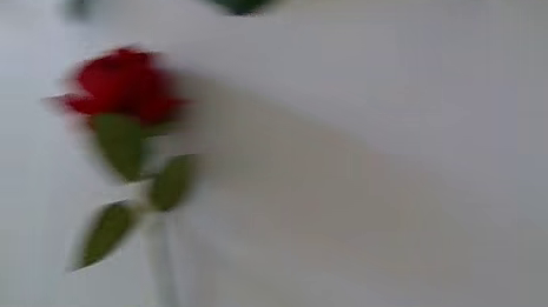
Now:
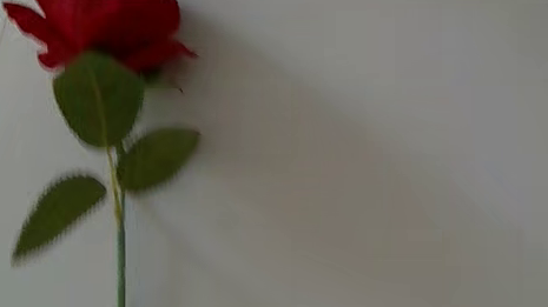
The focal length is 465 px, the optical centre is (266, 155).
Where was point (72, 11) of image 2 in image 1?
[97, 89]
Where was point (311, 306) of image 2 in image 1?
[309, 277]
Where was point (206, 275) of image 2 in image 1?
[228, 268]
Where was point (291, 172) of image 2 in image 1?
[276, 173]
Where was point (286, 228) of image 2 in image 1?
[280, 218]
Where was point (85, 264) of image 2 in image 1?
[144, 276]
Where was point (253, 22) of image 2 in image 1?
[231, 68]
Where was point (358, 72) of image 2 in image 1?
[311, 84]
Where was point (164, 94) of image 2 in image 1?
[179, 137]
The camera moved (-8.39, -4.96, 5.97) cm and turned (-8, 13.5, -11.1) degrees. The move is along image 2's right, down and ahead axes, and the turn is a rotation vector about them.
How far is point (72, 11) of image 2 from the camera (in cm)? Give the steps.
In image 1: (97, 89)
Lens distortion: small
Without the rotation = (97, 89) rotated by (8, -13.5, 11.1) degrees = (-24, -41)
Parallax in x = -24 - 72 = -96 px
Pixels from centre = -24 - 266 = -290 px
Depth = (focal length * move right - pixels from centre * move ahead) / parallax = (465 * (-8.39) - (-290) * 5.97) / (-96) = (-3901.35 - (-1731.3)) / (-96) = -2170.05 / (-96) = 22.6 cm
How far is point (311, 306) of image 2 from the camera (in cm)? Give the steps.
In image 1: (309, 277)
Lens distortion: small
Without the rotation = (309, 277) rotated by (8, -13.5, 11.1) degrees = (182, 206)
Parallax in x = 182 - 311 = -129 px
Pixels from centre = 182 - 266 = -84 px
Depth = (focal length * move right - pixels from centre * move ahead) / parallax = (465 * (-8.39) - (-84) * 5.97) / (-129) = (-3901.35 - (-501.48)) / (-129) = -3399.87 / (-129) = 26.4 cm
